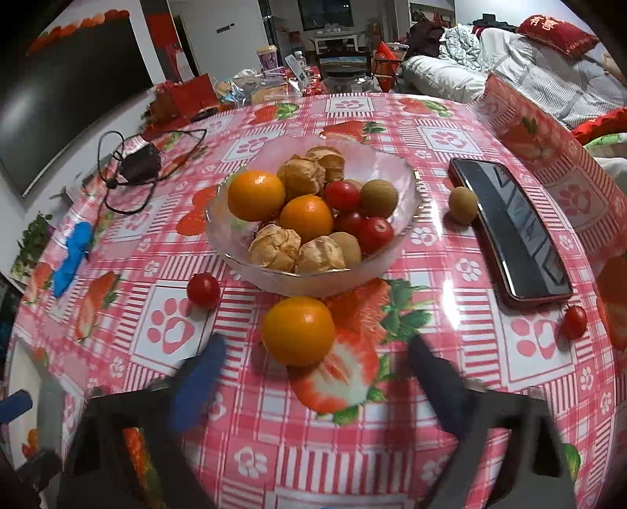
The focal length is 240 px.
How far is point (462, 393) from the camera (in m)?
0.07
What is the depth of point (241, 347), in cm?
13.0
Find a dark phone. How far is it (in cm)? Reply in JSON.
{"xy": [523, 259], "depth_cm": 12.2}
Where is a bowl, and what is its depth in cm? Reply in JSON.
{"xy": [229, 234], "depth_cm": 13.3}
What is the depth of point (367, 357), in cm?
11.7
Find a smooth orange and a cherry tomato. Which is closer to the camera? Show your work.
Smooth orange: at (297, 329), depth ≈ 10.1 cm
Cherry tomato: at (203, 289), depth ≈ 13.6 cm
Comparison: 10.1 < 13.6
Closer to the camera: smooth orange
